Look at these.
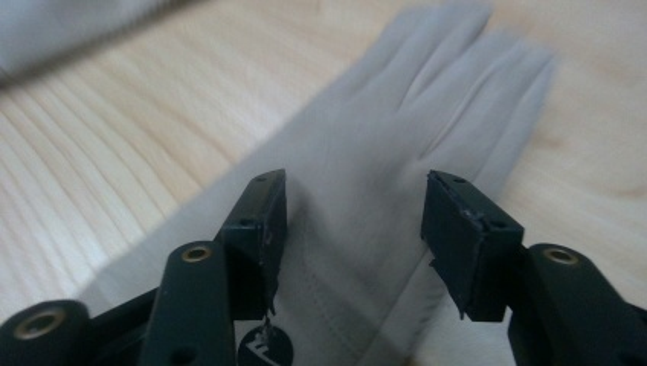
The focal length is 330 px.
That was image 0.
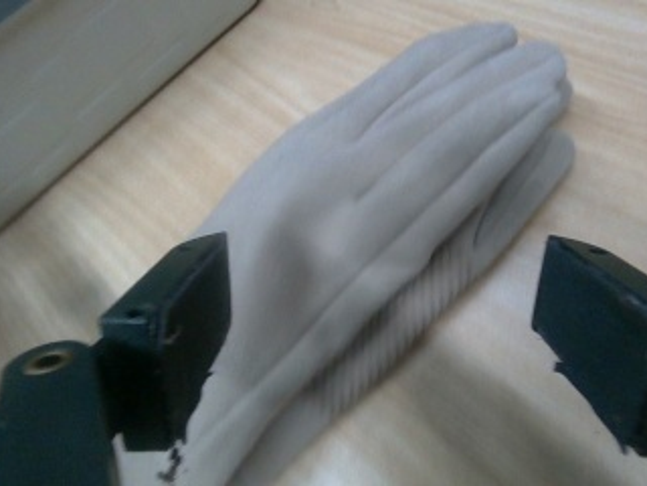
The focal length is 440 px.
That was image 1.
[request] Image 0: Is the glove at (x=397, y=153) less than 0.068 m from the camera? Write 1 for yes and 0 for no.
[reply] 0
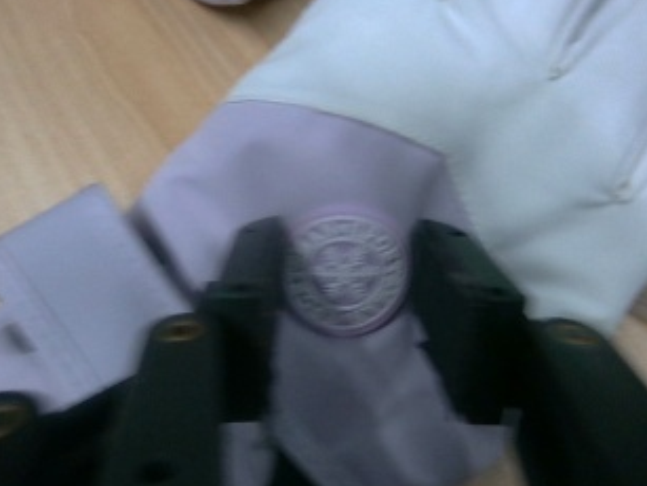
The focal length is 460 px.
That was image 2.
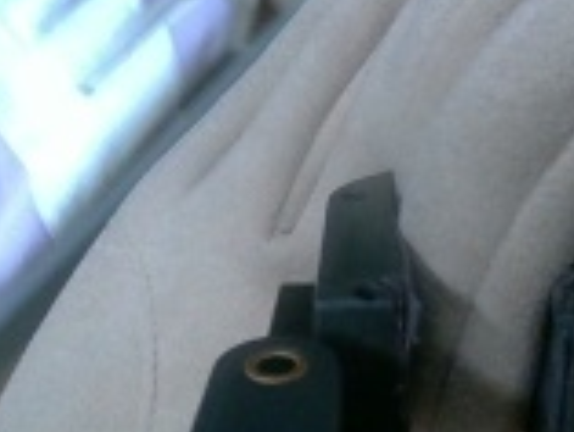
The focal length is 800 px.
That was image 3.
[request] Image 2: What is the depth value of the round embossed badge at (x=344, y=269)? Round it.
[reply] 0.10 m
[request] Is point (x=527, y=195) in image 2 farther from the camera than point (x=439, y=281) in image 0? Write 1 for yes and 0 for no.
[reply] 1
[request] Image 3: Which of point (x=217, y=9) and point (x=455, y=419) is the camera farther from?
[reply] Point (x=217, y=9)
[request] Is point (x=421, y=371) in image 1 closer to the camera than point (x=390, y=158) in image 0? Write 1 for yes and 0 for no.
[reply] 0
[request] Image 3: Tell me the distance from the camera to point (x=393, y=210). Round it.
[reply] 0.09 m
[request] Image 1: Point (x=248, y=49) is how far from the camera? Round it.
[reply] 0.26 m
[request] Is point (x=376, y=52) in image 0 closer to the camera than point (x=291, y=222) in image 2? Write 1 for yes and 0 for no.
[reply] 0
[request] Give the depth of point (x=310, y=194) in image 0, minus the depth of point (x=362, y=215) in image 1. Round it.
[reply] -0.04 m
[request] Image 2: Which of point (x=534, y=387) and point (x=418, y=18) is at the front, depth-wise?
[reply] Point (x=534, y=387)
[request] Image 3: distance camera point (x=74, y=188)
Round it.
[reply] 0.27 m
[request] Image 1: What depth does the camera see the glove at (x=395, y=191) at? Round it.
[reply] 0.15 m
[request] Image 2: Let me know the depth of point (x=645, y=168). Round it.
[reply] 0.11 m
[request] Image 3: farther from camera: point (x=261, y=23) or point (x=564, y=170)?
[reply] Point (x=261, y=23)
